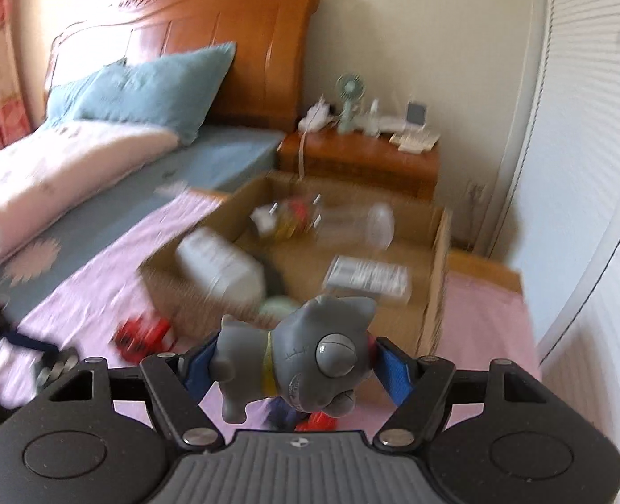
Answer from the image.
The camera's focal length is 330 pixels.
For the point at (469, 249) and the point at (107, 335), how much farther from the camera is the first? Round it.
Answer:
105cm
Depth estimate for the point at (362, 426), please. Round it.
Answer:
23cm
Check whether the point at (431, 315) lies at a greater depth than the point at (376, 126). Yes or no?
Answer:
no
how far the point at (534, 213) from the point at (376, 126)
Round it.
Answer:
59cm
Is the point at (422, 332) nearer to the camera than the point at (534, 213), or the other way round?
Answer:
the point at (422, 332)
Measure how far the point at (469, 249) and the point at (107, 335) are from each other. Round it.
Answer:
139cm
